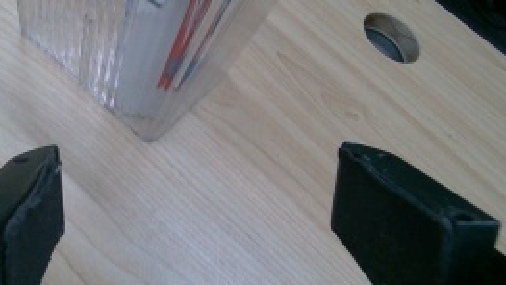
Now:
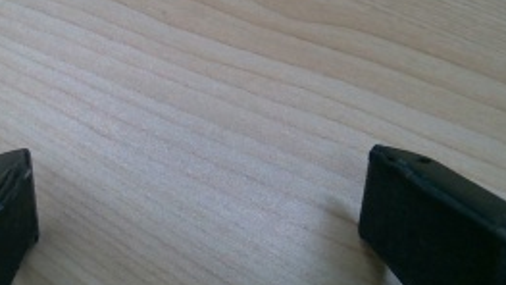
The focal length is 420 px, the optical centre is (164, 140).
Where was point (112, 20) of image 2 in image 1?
out of view
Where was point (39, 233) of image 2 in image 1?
on the gripper
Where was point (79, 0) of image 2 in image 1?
out of view
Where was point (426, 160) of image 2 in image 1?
on the gripper
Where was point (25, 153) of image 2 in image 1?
on the gripper
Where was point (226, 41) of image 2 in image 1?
out of view
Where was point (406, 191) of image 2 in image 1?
on the gripper
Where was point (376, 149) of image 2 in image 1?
on the gripper
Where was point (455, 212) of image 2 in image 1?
on the gripper
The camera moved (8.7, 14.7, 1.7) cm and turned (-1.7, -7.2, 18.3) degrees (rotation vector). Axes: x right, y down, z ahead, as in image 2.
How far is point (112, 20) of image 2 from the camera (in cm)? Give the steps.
Match in image 1: out of view, so can't triangulate
Depth by eye ≈ 13.6 cm
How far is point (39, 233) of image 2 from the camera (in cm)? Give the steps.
Match in image 1: it moves with the camera, so can't triangulate
Depth by eye ≈ 10.3 cm
